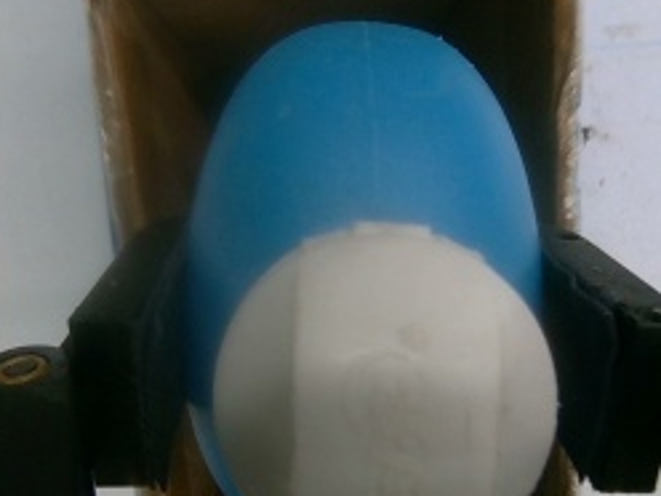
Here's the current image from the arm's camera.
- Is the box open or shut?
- The box is open.
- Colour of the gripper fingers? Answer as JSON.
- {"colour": "black"}
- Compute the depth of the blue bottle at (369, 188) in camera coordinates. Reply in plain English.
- I'd say 7.6 centimetres.
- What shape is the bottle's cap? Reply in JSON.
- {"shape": "round"}
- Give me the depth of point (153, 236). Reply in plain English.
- The camera is 9.4 centimetres from point (153, 236).
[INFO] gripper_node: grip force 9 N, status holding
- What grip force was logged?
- 9 N
